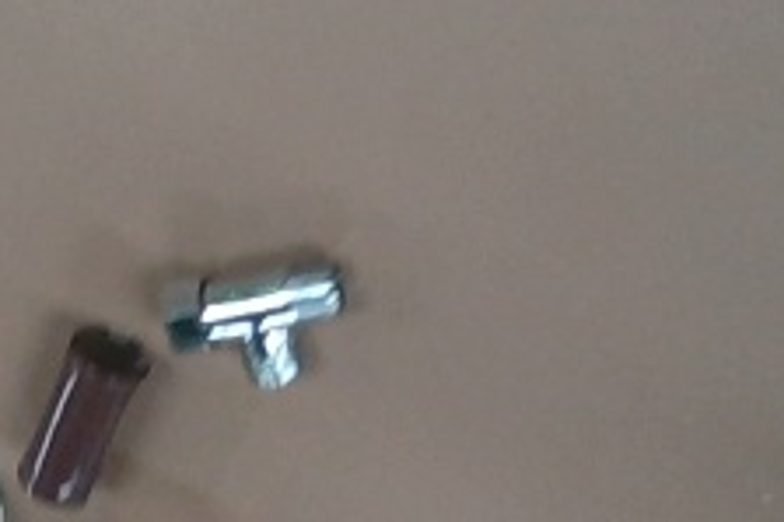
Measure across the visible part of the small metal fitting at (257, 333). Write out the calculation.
Actual size ≈ 3.9 cm
Edges: (250, 274), (265, 385)
Size in the image = √((265 - 250)² + (385 - 274)²) = 112 px
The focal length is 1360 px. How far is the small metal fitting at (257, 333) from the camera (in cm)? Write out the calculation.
Distance = focal length · actual size / size in the image = 1360 · 3.9 / 112 = 47.4 cm
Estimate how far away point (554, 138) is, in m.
0.42
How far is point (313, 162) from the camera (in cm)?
43.4
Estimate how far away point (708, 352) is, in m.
0.45
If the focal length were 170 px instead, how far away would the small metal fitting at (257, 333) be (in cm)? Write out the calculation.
Distance = focal length · actual size / size in the image = 170 · 3.9 / 112 = 5.9 cm
